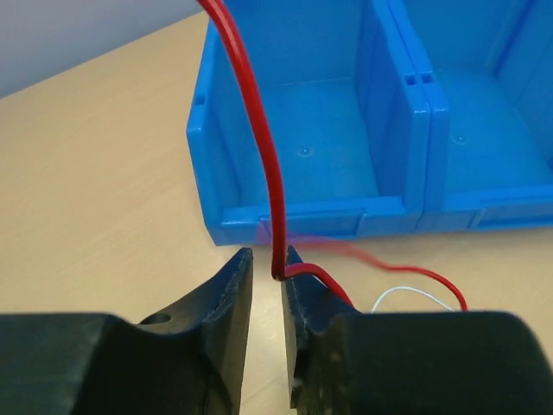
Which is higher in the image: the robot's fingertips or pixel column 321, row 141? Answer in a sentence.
In the image, pixel column 321, row 141 appears higher than the robot's fingertips.
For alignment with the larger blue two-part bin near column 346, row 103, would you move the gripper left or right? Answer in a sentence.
Horizontally, the larger blue two-part bin near column 346, row 103 is offset from the gripper to the right.
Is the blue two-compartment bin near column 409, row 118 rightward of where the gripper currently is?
yes
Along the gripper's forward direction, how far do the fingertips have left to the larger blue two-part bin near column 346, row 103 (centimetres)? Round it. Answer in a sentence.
Along the gripper's pointing direction, the larger blue two-part bin near column 346, row 103 lies ahead of the fingertips by 24 centimetres.
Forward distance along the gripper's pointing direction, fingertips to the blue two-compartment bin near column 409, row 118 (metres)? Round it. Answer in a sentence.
Depth-wise, along the approach, the blue two-compartment bin near column 409, row 118 lies in front of the fingers by 0.10 metres.
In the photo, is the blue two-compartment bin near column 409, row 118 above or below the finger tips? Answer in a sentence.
In the photo, the blue two-compartment bin near column 409, row 118 is above the finger tips.
